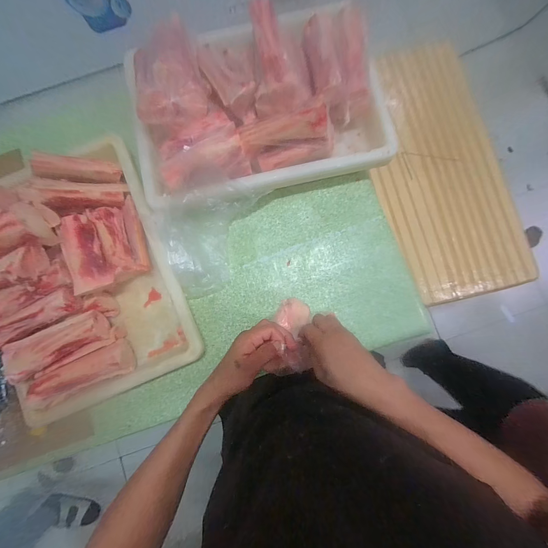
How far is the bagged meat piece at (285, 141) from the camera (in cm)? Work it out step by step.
Edges: (243, 153), (332, 126)
Real span ≈ 20.9 cm
Span in pixels = √((332 - 243)² + (153 - 126)²) = 93 px
Focal length ≈ 250 px
Depth = focal length · real span / span in pixels = 250 · 20.9 / 93 = 56.2 cm
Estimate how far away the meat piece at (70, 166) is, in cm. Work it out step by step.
Edges: (30, 164), (122, 174)
Real span ≈ 22.5 cm
Span in pixels = √((122 - 30)² + (174 - 164)²) = 93 px
Depth = focal length · real span / span in pixels = 250 · 22.5 / 93 = 60.5 cm
